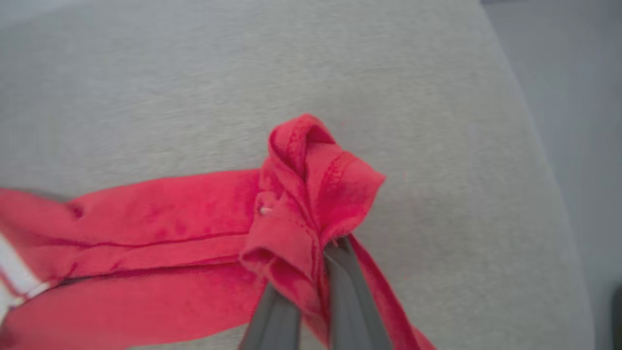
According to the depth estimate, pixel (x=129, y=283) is 14.8 cm from the camera.
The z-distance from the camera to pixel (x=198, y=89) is 22.2 cm.
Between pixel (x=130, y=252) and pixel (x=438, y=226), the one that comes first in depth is pixel (x=130, y=252).
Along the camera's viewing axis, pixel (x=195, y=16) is 25.9 cm out.
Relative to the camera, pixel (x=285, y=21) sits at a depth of 24.7 cm.
